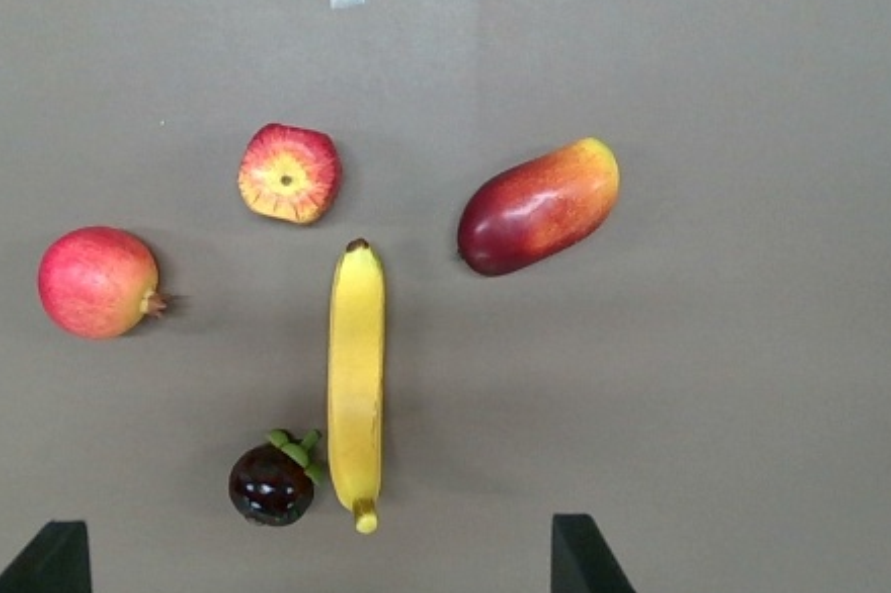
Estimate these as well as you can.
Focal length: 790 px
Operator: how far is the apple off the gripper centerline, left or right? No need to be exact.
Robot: left by 5cm
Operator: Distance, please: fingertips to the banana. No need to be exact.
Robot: 39cm
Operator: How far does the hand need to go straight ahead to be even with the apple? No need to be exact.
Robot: 35cm
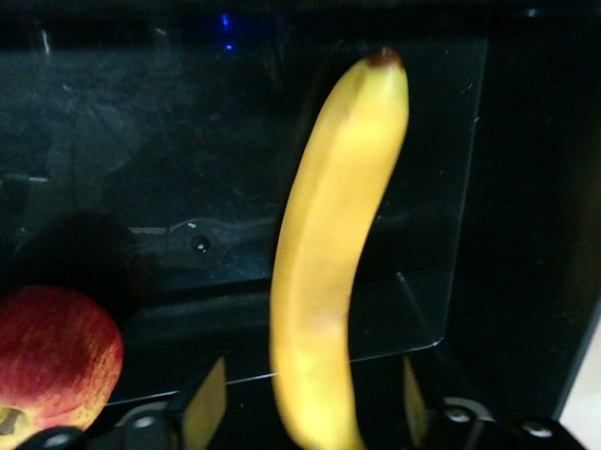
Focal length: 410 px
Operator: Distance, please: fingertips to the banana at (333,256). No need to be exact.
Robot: 5cm
